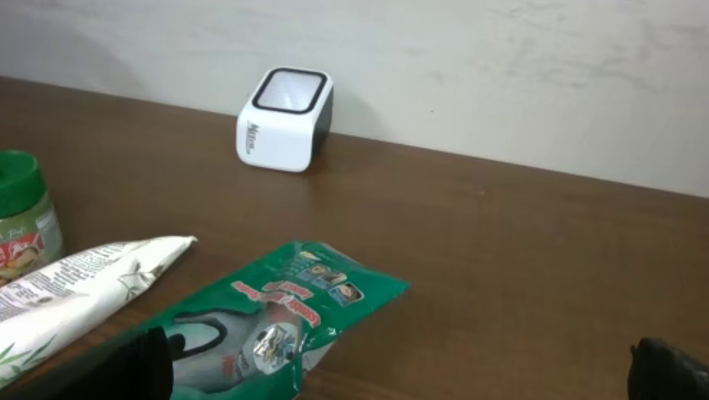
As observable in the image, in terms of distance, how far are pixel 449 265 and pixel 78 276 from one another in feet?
0.937

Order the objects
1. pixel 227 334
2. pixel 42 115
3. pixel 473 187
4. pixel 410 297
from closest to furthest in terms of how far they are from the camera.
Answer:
1. pixel 227 334
2. pixel 410 297
3. pixel 473 187
4. pixel 42 115

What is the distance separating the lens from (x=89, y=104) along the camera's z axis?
27.94 inches

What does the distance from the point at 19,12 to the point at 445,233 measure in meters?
0.726

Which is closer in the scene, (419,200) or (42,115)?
(419,200)

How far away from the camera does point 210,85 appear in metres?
0.693

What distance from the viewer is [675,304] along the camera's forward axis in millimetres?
382

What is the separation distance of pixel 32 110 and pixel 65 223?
336 millimetres

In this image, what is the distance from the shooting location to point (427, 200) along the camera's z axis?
51.6 cm

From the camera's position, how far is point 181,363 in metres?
0.289

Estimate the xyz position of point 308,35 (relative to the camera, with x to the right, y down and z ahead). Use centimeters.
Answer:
(-5.9, -21.6, 61.3)

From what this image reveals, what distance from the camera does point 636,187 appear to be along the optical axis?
576 mm

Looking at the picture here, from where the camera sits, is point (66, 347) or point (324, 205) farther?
point (324, 205)

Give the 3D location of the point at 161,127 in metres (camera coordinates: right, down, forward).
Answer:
(-0.260, -0.099, 0.651)

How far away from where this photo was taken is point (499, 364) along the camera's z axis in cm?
31.9

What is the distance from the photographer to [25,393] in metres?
0.072

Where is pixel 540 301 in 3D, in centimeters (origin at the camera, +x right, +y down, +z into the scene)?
(15.4, 8.4, 37.8)

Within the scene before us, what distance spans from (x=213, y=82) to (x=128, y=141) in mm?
152

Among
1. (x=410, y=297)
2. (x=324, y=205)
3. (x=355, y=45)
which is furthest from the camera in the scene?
(x=355, y=45)

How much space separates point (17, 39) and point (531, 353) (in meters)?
0.857

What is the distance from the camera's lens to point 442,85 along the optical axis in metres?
0.589

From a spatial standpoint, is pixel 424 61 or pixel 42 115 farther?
pixel 42 115

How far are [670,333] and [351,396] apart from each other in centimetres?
26.0
